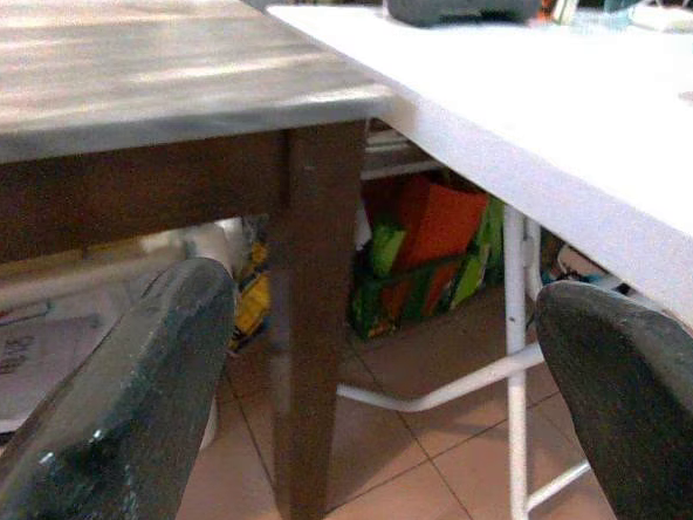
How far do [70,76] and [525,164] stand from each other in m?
0.27

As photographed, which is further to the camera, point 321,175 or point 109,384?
point 321,175

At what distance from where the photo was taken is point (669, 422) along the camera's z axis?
61 mm

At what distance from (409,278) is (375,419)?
277mm

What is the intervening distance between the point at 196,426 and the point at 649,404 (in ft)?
0.23

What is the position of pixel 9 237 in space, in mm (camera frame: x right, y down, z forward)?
(-196, -13, 280)

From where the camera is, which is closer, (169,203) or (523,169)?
(523,169)

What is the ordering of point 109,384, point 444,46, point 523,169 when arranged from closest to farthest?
point 109,384 → point 523,169 → point 444,46

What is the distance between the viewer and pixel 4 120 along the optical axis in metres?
0.24

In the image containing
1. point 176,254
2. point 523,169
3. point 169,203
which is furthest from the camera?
point 176,254

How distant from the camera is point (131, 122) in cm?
24.8

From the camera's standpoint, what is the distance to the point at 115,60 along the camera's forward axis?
324mm

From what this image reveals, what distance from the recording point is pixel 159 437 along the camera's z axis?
2.60 inches

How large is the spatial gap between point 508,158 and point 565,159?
0.03 m

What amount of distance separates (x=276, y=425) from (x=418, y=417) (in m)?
0.41

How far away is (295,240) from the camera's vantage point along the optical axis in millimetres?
370

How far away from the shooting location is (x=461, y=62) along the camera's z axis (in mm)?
393

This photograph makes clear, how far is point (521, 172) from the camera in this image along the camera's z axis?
10.24 inches

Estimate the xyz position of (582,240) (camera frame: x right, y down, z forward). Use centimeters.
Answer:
(11.9, -1.0, 23.5)

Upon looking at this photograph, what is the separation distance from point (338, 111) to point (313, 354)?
25.0cm

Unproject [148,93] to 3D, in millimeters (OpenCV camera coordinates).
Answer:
(-115, -97, 277)

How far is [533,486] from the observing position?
838 millimetres
